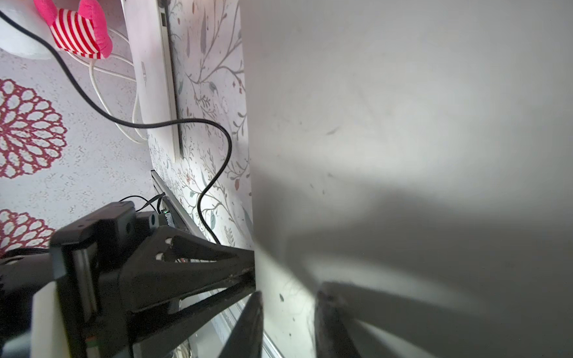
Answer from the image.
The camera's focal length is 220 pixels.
From this vantage point, how far off is the spot at (95,112)? 22.9 inches.
If I'm looking through this camera, how far away is the spot at (280,246)? Depth: 4.8 inches.
Next: depth of the spot at (240,256) minus depth of the spot at (311,253). The gap is 1.5 inches.
Give me the depth of the spot at (59,48). Roughly 18.0 inches.
Which is nearer to us in this shot, the spot at (208,244) or the spot at (431,281)? Pretty sure it's the spot at (431,281).
